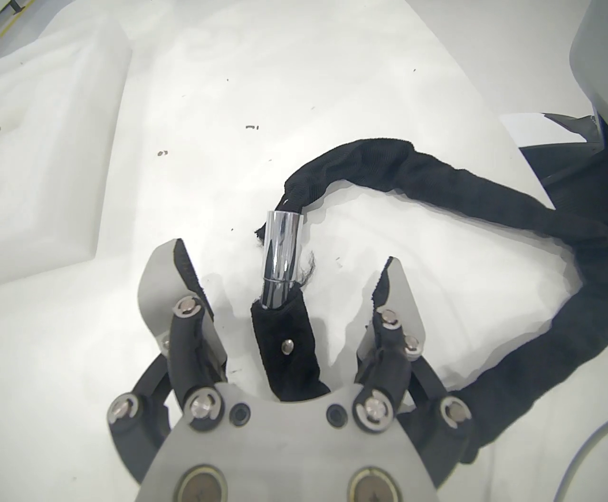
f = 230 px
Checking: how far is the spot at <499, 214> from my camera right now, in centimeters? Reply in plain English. Looks like 13.3 centimeters.
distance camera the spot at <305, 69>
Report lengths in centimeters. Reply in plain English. Around 21.8 centimeters.
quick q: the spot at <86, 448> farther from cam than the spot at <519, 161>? no
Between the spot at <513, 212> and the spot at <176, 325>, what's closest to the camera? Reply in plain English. That's the spot at <176, 325>.
